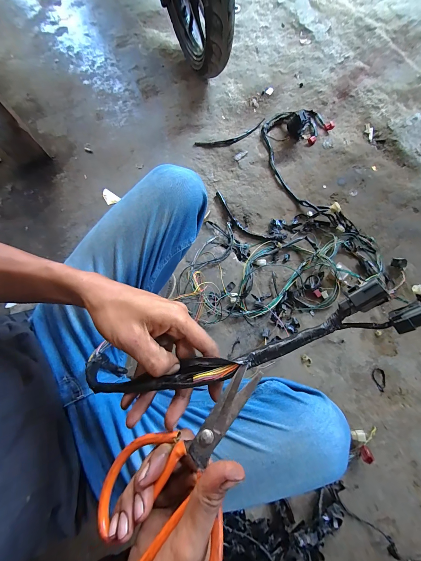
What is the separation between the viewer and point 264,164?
2.669 feet

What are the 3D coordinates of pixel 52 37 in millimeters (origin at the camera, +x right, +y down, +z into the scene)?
(-642, -997, 980)

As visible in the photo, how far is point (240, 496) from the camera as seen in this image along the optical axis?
0.314m

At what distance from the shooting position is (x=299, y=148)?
0.830 metres

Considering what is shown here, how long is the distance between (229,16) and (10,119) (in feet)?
2.186

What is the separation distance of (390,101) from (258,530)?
1374 mm

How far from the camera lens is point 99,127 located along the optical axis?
2.847ft

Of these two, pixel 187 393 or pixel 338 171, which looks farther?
pixel 338 171

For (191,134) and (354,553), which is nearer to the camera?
(354,553)

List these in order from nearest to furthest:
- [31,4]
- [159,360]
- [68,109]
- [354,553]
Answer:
[159,360]
[354,553]
[68,109]
[31,4]

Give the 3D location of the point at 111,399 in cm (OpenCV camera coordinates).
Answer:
(-14.7, 17.7, 38.9)

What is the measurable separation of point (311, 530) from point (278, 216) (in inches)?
30.89

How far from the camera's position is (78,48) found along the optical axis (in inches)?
37.78

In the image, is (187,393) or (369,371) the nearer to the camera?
(187,393)

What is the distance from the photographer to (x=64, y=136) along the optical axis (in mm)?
888

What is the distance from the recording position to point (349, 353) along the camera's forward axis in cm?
65.9

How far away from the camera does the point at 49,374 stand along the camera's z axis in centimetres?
39.5

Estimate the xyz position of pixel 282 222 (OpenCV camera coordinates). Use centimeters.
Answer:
(23.4, -18.9, 76.4)

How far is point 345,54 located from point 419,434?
4.314 ft

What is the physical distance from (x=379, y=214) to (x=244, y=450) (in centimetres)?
79.8

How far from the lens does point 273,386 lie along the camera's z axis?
0.348m

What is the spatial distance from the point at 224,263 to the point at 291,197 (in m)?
0.323

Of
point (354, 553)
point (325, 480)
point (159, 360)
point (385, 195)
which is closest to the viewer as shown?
point (159, 360)
